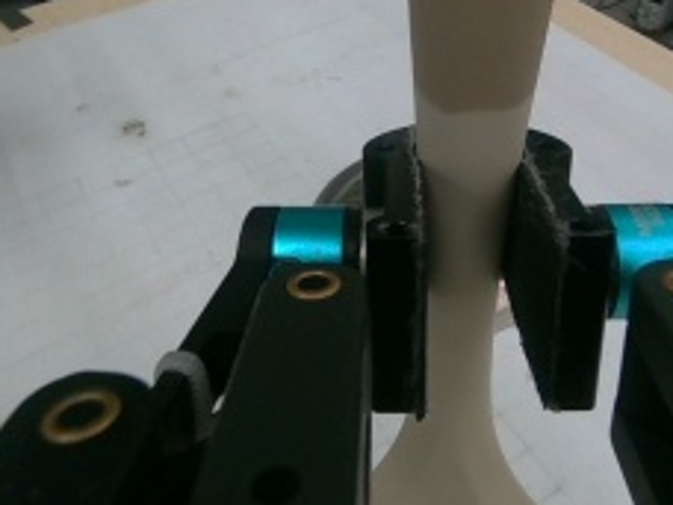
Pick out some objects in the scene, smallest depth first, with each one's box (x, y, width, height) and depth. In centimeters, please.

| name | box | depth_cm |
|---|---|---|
| round metal object | [41, 387, 80, 59] | 6.3 |
| round metal object | [286, 272, 56, 29] | 8.0 |
| round metal object | [316, 162, 47, 48] | 39.8 |

